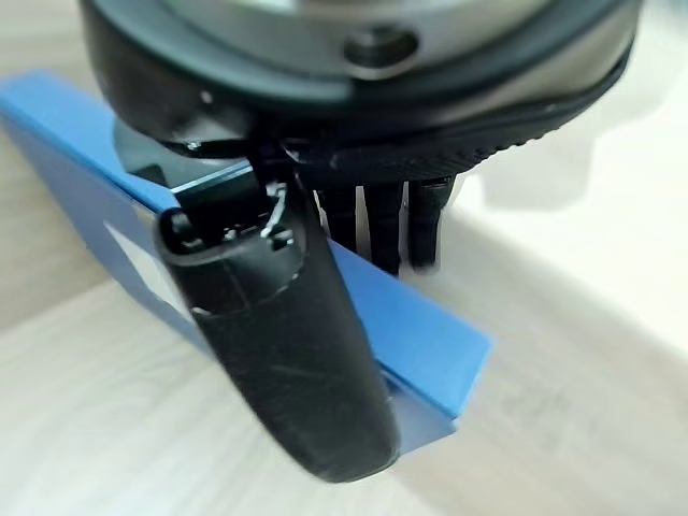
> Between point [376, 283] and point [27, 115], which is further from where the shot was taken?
point [27, 115]
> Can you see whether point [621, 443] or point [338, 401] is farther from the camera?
point [621, 443]
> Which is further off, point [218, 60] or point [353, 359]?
point [353, 359]
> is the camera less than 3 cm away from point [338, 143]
no
